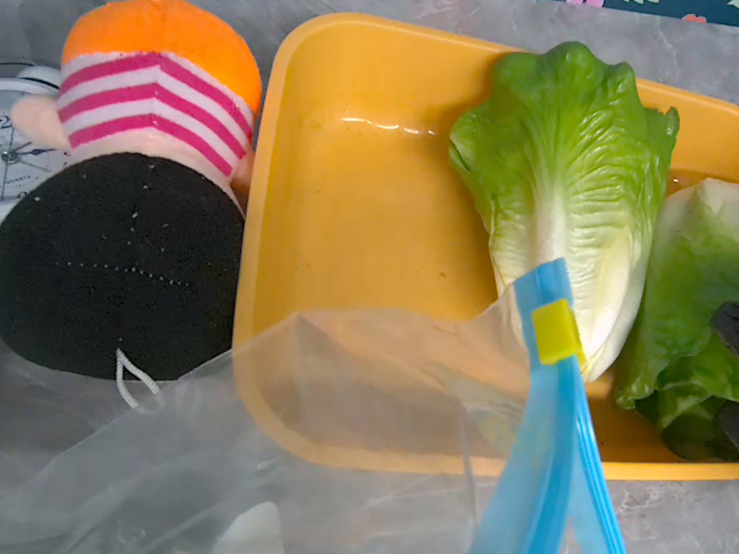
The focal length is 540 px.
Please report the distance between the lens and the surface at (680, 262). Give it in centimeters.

Roughly 29.6 cm.

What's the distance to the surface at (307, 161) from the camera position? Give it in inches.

Roughly 14.7 in.

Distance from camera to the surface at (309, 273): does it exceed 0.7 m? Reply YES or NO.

NO.

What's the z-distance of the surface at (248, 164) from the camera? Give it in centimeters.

Roughly 31.0 cm.

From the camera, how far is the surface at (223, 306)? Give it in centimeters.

Roughly 26.0 cm.

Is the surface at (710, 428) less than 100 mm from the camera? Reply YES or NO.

NO.

